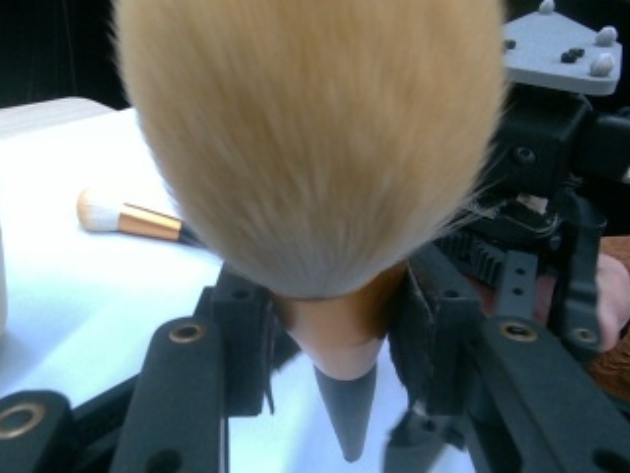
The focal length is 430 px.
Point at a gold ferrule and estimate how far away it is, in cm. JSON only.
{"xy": [144, 221], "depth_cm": 32.5}
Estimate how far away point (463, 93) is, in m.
0.053
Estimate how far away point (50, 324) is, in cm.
24.3
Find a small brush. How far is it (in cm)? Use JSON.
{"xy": [109, 213], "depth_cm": 31.6}
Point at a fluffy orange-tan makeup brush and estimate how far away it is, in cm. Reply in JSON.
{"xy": [317, 103], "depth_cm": 4.9}
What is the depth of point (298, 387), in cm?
25.4
